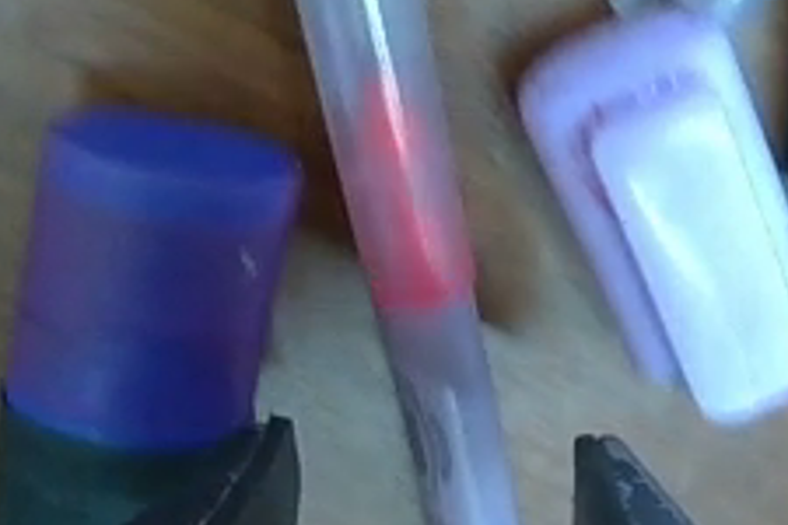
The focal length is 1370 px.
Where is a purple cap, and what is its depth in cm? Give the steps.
Pixel: (159, 215)
Edge pixels: (119, 449), (180, 119)
Apparent span = √((180 - 119)² + (449 - 119)²) = 336 px
Real span ≈ 3.5 cm
Distance = focal length × real span / apparent span = 1370 × 3.5 / 336 = 14.3 cm
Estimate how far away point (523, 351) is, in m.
0.167
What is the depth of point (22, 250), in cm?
15.0
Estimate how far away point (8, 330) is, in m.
0.154
